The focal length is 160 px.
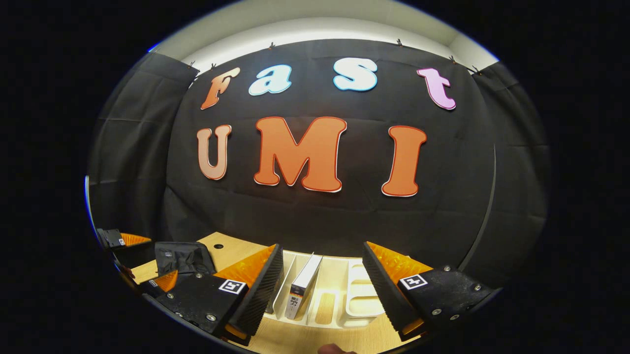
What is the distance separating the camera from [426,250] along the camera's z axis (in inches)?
22.39

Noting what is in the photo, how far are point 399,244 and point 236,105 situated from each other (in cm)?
106.6

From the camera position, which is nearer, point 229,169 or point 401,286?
point 401,286

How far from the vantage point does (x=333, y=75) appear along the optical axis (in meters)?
0.532

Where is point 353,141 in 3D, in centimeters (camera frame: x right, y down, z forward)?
(13.6, -16.4, 54.8)

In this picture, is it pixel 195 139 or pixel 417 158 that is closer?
pixel 417 158

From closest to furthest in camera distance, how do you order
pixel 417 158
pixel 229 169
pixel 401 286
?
1. pixel 401 286
2. pixel 417 158
3. pixel 229 169

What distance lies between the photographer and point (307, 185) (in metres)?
0.611

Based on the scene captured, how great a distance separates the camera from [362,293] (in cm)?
28.1

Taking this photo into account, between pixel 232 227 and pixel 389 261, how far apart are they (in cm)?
86.3

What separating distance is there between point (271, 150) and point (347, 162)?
0.997 feet

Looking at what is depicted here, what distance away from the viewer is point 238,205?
0.709 m

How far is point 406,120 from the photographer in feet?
1.621

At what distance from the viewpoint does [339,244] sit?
0.650 meters

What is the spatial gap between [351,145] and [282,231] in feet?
1.703

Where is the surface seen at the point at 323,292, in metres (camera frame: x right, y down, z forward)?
(0.025, 0.429, 0.411)

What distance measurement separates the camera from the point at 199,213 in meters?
0.786

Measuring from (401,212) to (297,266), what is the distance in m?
0.454

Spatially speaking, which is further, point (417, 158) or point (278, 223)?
point (278, 223)

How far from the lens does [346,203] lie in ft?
1.965

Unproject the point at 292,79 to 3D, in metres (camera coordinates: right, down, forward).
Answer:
(-0.106, -0.518, 0.567)

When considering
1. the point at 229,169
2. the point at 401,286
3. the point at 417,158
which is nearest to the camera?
the point at 401,286

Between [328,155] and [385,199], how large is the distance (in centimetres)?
29.4
